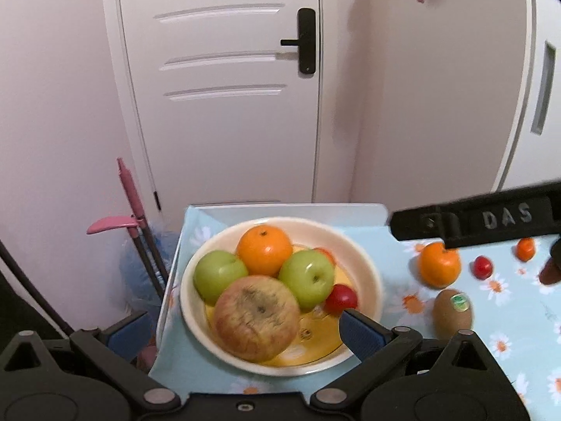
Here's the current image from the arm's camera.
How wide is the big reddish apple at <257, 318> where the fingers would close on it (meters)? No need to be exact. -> roughly 0.07 meters
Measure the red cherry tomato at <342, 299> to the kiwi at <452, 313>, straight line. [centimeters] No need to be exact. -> They're about 12 centimeters apart.
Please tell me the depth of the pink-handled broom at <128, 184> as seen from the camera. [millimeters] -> About 454 millimeters.
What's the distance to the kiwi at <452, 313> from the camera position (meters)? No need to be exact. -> Maybe 0.24 meters.
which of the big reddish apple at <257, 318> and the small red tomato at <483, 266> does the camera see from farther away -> The small red tomato is further.
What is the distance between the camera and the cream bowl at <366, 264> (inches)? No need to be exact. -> The depth is 12 inches.
